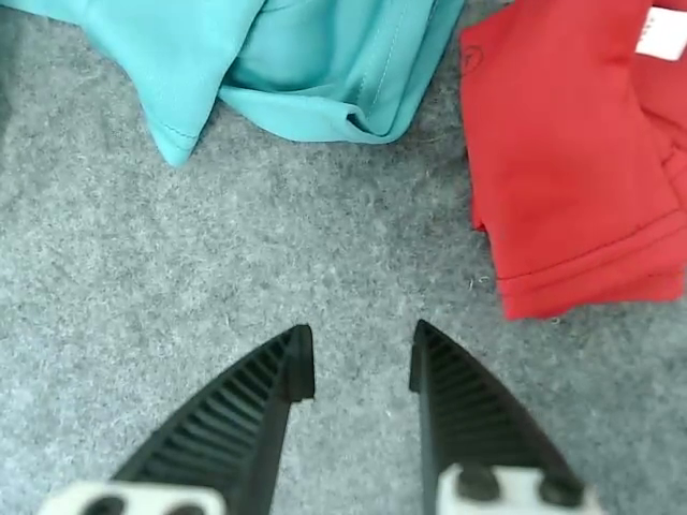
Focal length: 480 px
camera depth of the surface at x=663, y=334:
8 inches
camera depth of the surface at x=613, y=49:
7 inches
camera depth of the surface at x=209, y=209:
8 inches
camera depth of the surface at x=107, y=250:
8 inches
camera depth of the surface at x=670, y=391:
8 inches
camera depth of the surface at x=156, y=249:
8 inches
